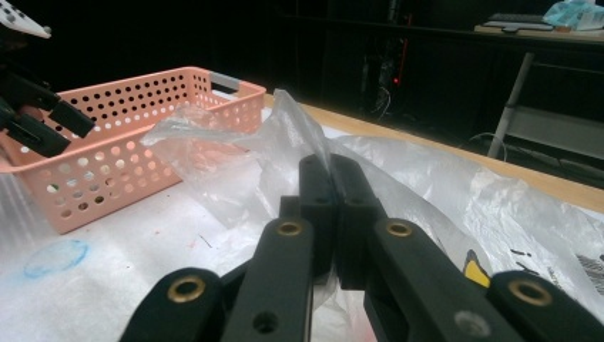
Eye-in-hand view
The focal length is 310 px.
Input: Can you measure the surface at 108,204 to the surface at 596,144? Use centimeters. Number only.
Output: 173.9
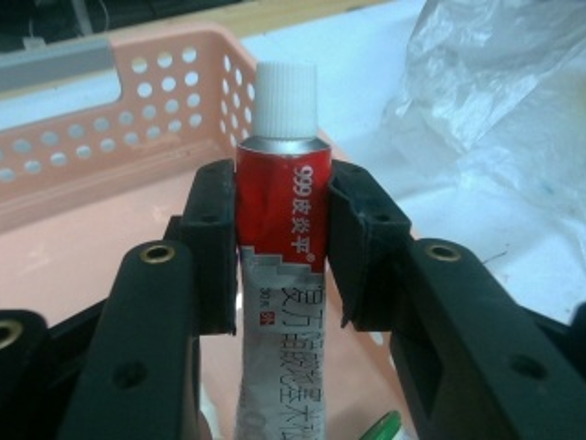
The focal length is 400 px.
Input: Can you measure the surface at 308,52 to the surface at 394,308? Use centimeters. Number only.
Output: 34.2
